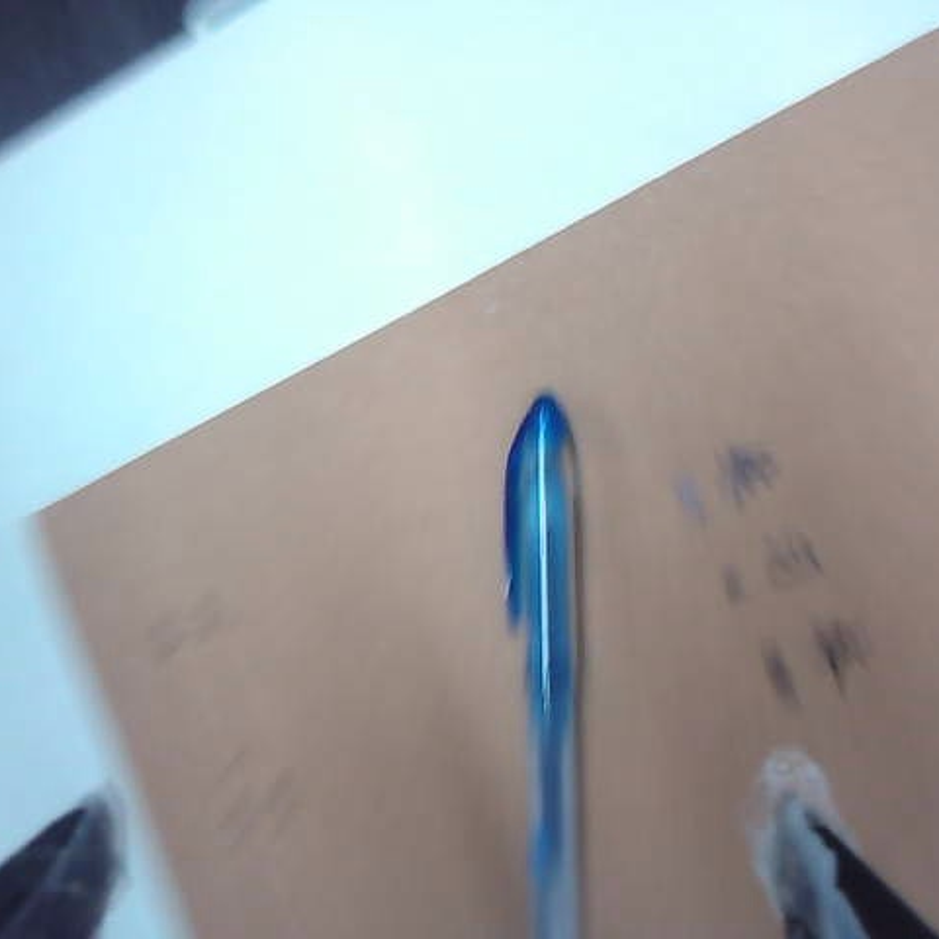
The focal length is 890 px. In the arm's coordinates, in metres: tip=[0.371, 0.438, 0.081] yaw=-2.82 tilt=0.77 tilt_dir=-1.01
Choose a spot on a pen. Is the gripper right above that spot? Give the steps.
Pen: pixel (542, 644)
Going straight down, the gripper lands at: (575, 728)
Offset right in the picture: about -0.007 m
Offset up in the picture: about 0.018 m
Picture right, in the arm's axes = (cos(yaw), sin(yaw)) = (cos(-2.82), sin(-2.82)) = (-0.949, -0.316)
Picture up, in the arm's axes = (-sin(yaw), cos(yaw)) = (0.316, -0.949)
Move = offset right * picture right + offset up * picture up = -0.007 * (-0.949, -0.316) + 0.018 * (0.316, -0.949) = (0.012, -0.015) m
New position = tip + move = (0.371, 0.438) + (0.012, -0.015) = (0.383, 0.423) m
Length of the move = sqrt(0.012^2 + (-0.015)^2) = 0.019 m
Lined up (within 0.02 m)? 0.019 < 0.02, so yes
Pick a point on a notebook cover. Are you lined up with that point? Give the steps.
Notebook cover: pixel (319, 587)
Going straight down, the gripper lands at: (575, 728)
Offset right in the picture: about -0.066 m
Offset up in the picture: about 0.030 m
Picture right, in the arm's axes = (cos(yaw), sin(yaw)) = (cos(-2.82), sin(-2.82)) = (-0.949, -0.316)
Picture up, in the arm's axes = (-sin(yaw), cos(yaw)) = (0.316, -0.949)
Move = offset right * picture right + offset up * picture up = -0.066 * (-0.949, -0.316) + 0.030 * (0.316, -0.949) = (0.072, -0.008) m
New position = tip + move = (0.371, 0.438) + (0.072, -0.008) = (0.443, 0.430) m
Length of the move = sqrt(0.072^2 + (-0.008)^2) = 0.072 m
Lined up (within 0.02 m)? 0.072 >= 0.02, so no
